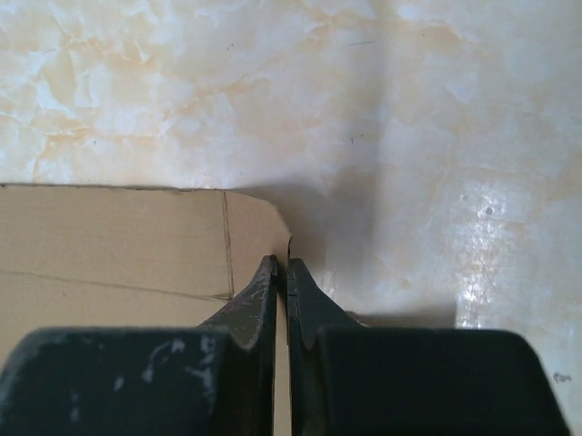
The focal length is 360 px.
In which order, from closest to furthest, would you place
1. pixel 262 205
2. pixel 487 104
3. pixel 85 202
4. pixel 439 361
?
pixel 439 361, pixel 487 104, pixel 262 205, pixel 85 202

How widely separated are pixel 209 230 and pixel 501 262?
0.443ft

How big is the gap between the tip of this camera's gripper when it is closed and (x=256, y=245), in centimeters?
3.3

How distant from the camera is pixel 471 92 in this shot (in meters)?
0.135

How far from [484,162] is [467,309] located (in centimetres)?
6.5

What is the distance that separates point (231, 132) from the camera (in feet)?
0.545

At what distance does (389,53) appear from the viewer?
0.139 metres

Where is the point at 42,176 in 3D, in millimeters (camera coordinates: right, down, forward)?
(-145, -26, 206)

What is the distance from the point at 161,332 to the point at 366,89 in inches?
5.35

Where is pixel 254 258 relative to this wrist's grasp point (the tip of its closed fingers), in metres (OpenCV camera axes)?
(-0.015, -0.001, 0.031)

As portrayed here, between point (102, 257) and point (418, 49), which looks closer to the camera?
point (418, 49)

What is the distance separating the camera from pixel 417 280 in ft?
0.526

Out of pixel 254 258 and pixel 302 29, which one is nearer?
pixel 302 29

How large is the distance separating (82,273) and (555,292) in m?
0.248

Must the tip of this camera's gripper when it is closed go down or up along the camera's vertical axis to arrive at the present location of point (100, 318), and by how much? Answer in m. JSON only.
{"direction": "down", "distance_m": 0.041}

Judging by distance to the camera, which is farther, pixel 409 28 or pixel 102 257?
pixel 102 257

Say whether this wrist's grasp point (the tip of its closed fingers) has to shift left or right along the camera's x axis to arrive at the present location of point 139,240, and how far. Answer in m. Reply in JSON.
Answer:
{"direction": "left", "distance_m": 0.080}

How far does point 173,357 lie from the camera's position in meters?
0.032

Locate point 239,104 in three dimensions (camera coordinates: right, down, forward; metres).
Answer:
(-0.023, -0.053, 0.162)

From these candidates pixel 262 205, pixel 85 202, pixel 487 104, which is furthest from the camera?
pixel 85 202

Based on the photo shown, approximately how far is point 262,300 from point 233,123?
0.097 metres

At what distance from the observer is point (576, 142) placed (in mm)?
130

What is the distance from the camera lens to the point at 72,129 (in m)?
0.191

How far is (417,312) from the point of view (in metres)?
0.164

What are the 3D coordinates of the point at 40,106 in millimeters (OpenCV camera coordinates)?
(-137, -63, 193)

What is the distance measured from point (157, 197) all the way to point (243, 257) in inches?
2.17

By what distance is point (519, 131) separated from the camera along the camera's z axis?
5.28 inches
